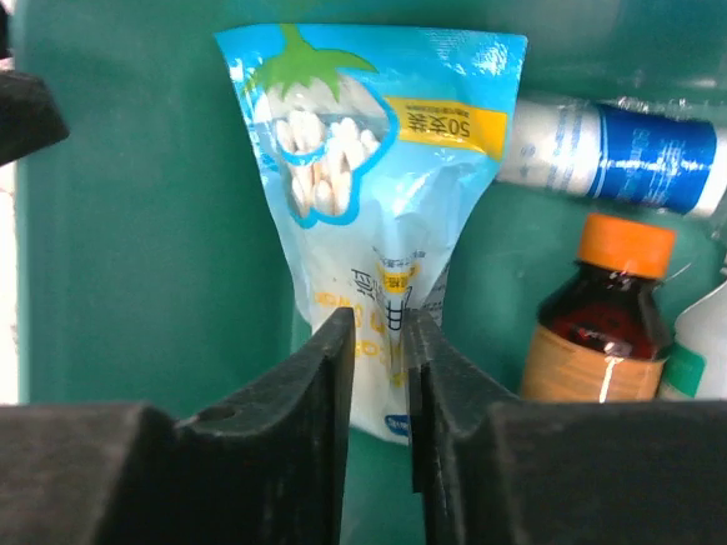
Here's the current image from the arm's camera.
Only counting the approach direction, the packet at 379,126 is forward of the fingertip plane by 1.3 in.
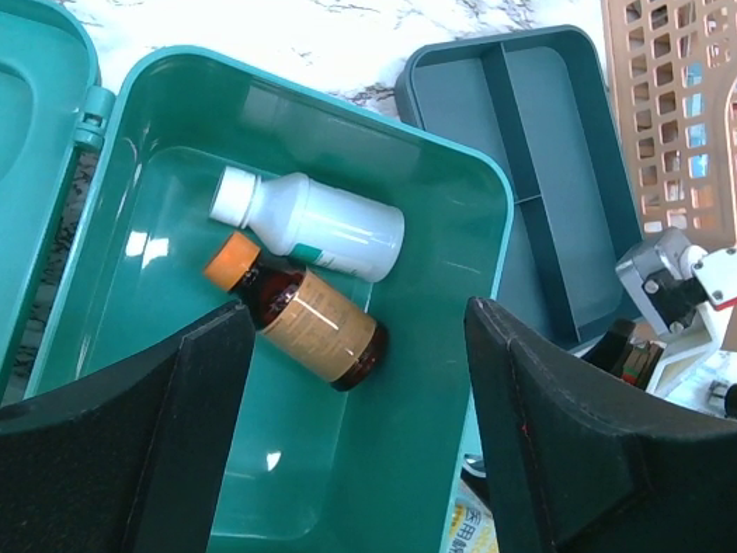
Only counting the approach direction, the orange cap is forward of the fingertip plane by 3.6 in.
